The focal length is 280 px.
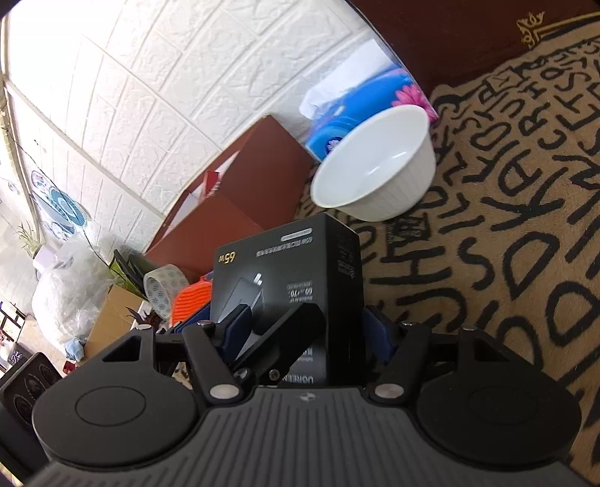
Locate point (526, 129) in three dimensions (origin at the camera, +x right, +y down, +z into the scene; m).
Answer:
(0.164, -0.086, 0.151)

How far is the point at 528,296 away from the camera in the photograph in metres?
0.108

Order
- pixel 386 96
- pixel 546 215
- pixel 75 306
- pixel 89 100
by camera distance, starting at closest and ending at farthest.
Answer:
pixel 546 215, pixel 386 96, pixel 89 100, pixel 75 306

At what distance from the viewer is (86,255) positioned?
0.777 metres

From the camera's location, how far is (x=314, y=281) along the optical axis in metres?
0.131

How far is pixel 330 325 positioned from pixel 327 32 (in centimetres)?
32.7

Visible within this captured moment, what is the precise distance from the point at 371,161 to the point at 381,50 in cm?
12.6

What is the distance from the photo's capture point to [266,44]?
0.295 metres

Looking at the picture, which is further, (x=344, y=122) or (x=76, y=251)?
(x=76, y=251)

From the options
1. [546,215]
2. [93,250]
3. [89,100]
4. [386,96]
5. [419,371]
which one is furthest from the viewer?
[93,250]

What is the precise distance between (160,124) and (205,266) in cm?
27.9

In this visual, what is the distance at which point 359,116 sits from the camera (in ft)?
0.832

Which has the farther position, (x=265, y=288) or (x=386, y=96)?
(x=386, y=96)

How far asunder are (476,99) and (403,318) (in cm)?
21.9

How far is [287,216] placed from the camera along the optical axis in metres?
0.347

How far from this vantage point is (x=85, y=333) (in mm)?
683

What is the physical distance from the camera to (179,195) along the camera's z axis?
0.586 metres

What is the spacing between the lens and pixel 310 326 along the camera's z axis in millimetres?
115

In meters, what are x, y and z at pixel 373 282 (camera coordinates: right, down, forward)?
(0.046, 0.028, 0.196)

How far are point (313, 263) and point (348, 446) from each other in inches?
3.82

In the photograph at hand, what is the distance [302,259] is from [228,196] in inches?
7.05

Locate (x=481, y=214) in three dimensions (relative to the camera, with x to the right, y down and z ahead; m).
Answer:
(0.110, -0.018, 0.154)

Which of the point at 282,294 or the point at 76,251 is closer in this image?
the point at 282,294
